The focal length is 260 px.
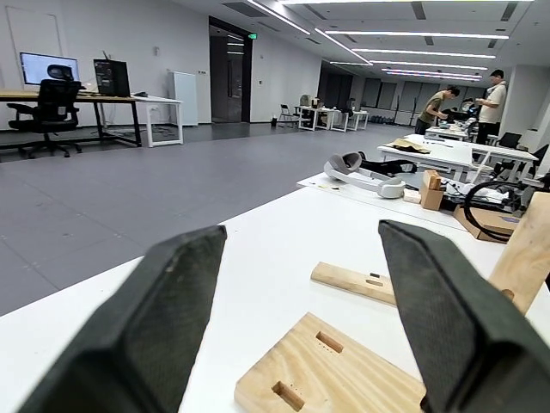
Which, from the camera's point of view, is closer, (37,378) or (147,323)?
(147,323)

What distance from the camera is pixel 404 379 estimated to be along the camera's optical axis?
10.38 inches

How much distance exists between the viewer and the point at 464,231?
0.763m

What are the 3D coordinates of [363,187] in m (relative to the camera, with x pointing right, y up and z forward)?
(0.270, 0.120, 0.950)

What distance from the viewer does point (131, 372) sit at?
5.0 cm

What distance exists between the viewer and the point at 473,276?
0.060 meters

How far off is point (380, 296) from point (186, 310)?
410 millimetres

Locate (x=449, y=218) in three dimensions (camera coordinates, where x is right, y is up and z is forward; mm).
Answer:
(520, 6, 852)

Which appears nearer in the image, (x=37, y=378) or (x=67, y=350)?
(x=67, y=350)

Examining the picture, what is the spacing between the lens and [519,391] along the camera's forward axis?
46 millimetres

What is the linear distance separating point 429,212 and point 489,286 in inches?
36.69

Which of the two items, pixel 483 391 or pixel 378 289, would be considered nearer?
pixel 483 391

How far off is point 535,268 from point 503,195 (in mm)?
864

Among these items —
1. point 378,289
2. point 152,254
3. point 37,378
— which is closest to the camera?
point 152,254

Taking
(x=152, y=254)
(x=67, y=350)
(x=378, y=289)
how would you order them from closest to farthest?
(x=67, y=350) → (x=152, y=254) → (x=378, y=289)

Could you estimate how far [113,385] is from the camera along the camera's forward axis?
4.8 cm

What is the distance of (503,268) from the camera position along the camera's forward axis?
0.261 m

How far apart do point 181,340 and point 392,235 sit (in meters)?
0.071

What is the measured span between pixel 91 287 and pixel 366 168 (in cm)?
101.1

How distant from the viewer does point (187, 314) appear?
70 mm

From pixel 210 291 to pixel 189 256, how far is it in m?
0.020

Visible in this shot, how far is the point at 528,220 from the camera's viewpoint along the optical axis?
0.249 metres

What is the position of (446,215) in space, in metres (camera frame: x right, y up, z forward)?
(0.521, 0.015, 0.873)
